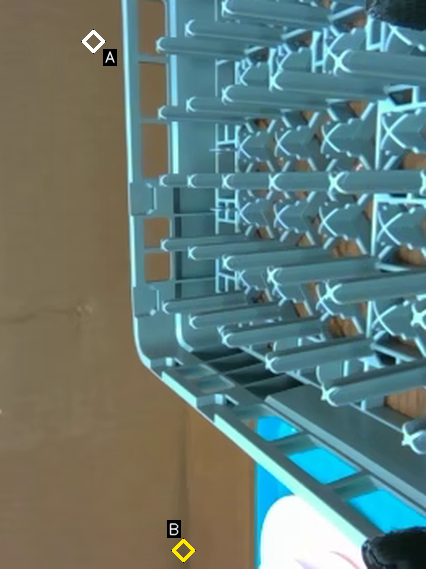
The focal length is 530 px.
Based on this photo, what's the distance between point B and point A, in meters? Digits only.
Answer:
0.658
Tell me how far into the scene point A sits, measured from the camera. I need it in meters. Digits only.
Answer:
0.544
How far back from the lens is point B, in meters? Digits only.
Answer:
0.731
